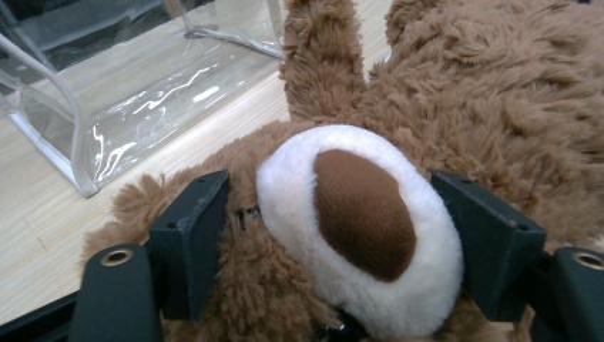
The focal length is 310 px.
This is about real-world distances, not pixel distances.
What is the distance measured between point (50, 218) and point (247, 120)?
173mm

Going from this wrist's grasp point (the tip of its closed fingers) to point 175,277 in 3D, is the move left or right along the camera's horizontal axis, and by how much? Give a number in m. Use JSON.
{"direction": "left", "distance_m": 0.037}

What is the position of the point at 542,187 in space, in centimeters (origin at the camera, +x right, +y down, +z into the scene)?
(7.7, 0.5, 9.8)

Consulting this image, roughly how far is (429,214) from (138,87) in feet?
1.19

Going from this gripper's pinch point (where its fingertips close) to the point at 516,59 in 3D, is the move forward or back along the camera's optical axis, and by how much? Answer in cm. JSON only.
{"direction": "forward", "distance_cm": 2.0}

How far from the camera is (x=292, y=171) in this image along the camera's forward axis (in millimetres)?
85

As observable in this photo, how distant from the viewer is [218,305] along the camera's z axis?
0.08 metres

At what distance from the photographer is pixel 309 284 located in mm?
80

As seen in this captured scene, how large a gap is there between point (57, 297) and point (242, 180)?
7.16 inches

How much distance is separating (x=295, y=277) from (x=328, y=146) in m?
0.04

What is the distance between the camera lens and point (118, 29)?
151.1cm

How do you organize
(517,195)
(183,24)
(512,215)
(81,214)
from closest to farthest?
(512,215) < (517,195) < (81,214) < (183,24)

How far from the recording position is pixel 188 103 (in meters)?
0.32

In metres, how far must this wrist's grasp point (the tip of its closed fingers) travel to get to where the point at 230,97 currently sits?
0.23

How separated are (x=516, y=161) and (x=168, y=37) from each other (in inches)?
18.12

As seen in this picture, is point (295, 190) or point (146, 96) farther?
point (146, 96)

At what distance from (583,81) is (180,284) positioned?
14.1cm

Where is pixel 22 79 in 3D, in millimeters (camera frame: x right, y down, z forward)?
(-344, -113, 377)

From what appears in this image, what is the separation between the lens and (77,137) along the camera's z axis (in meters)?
0.23

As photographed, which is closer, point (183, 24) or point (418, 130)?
point (418, 130)

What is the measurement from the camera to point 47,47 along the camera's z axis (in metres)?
1.45

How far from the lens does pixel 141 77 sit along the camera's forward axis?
36.5 centimetres

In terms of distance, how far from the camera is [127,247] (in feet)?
0.21

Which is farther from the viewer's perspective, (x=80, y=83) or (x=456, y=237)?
(x=80, y=83)

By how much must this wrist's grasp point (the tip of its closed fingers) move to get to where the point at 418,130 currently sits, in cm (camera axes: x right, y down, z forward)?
(3.4, -2.3, 0.3)

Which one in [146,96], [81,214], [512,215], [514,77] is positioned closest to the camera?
[512,215]

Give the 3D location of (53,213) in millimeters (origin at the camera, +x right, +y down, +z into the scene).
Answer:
(-194, 32, 239)
